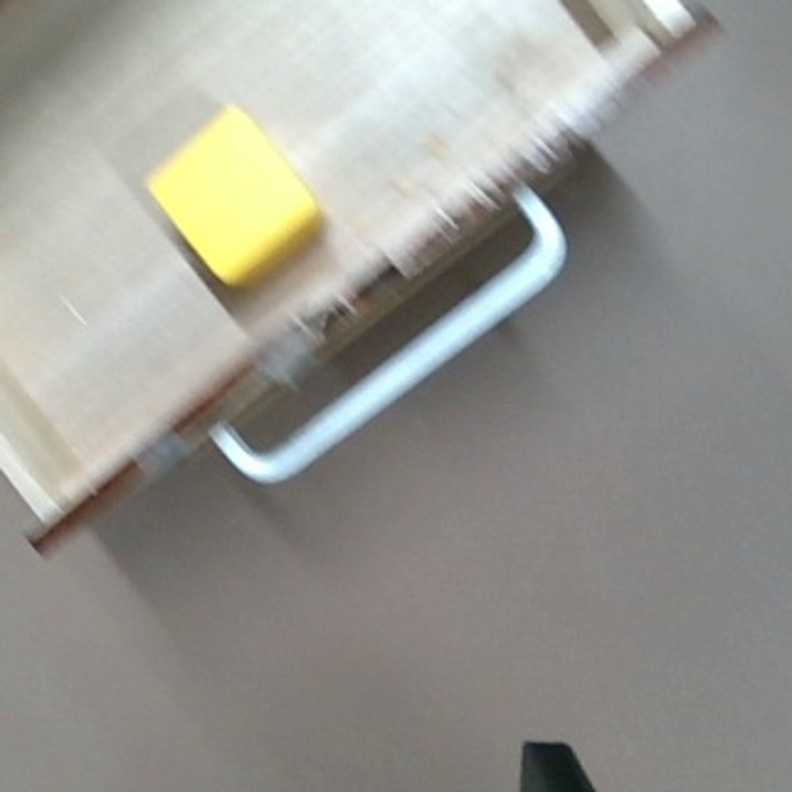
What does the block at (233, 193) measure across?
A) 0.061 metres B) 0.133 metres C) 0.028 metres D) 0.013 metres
A
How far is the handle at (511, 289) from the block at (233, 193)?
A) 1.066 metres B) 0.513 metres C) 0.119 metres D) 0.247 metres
C
